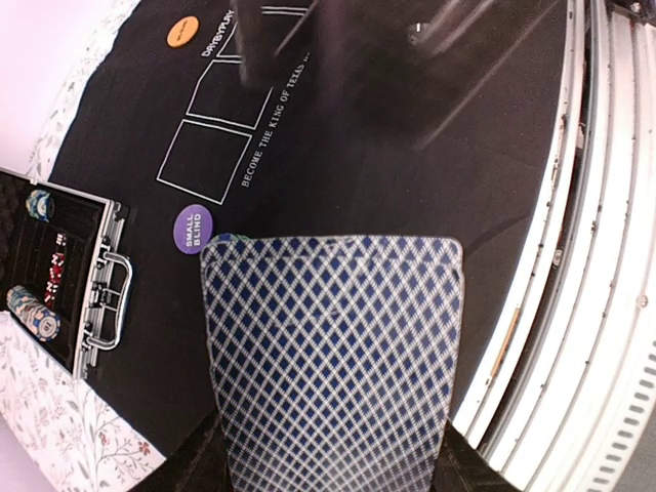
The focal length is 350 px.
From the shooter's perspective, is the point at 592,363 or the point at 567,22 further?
the point at 567,22

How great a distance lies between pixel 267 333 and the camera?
7.1 cm

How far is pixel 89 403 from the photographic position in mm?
326

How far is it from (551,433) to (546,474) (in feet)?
0.12

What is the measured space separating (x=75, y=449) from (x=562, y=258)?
59.0 centimetres

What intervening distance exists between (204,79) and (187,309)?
0.24 m

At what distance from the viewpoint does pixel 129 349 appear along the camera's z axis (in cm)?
31.5

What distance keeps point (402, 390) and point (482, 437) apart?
22.2 cm

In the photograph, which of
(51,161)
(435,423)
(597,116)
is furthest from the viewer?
(51,161)

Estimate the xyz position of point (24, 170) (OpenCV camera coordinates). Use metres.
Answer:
(-0.527, -0.124, 0.444)

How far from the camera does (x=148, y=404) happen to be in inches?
11.82

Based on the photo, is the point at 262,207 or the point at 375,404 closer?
the point at 375,404

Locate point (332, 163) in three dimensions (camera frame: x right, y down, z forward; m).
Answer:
(0.006, -0.065, 0.284)

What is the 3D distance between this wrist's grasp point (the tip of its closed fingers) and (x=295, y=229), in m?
0.20

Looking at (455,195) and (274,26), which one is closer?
(455,195)

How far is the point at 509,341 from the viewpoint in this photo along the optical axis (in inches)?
9.15

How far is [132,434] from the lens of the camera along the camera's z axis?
11.87 inches

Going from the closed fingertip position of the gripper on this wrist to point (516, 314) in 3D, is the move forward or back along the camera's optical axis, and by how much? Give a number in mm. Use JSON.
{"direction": "forward", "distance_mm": 138}

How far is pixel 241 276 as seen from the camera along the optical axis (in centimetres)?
7.2

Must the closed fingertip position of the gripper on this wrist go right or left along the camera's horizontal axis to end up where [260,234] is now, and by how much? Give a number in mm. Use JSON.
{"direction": "left", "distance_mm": 55}

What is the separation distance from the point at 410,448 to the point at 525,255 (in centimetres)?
20.9

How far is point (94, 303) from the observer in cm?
31.2

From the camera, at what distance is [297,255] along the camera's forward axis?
2.89 inches

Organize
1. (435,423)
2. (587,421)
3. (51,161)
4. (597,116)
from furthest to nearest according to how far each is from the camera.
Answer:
(51,161), (597,116), (587,421), (435,423)

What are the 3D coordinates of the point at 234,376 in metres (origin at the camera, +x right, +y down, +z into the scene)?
(-0.020, 0.030, 0.072)

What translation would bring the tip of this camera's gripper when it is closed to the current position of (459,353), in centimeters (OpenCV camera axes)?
(9.7, 2.9, 14.0)

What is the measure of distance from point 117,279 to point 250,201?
177 millimetres
